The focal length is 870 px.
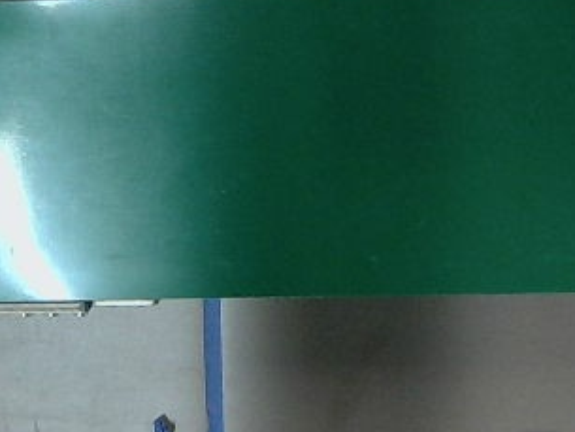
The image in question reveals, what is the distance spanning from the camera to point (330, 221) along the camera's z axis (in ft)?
1.40

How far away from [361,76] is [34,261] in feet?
0.60

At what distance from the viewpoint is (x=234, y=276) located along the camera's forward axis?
42.9 centimetres

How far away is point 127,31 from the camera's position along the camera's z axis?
407 millimetres

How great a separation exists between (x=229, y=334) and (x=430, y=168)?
160 millimetres

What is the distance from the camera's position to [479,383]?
52.1cm

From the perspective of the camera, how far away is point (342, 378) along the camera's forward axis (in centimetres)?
51.7

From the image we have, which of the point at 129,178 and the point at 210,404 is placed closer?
the point at 129,178

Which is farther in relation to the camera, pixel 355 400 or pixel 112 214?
pixel 355 400

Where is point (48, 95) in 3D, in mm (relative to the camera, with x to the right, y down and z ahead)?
(-116, -58, 411)

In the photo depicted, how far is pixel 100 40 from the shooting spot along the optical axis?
407mm

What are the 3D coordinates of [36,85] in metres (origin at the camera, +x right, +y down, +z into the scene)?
(-0.121, -0.063, 0.410)

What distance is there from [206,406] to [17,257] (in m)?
0.15

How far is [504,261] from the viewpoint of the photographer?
0.43 metres

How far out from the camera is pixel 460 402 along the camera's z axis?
522 mm

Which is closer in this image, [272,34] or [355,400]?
[272,34]

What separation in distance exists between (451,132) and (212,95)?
11.5cm

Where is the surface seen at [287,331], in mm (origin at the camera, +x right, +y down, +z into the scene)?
(-1, 65, 511)

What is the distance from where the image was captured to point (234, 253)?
427 millimetres

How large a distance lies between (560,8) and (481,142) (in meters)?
0.07

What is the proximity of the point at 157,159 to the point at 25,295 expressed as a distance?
3.72 inches
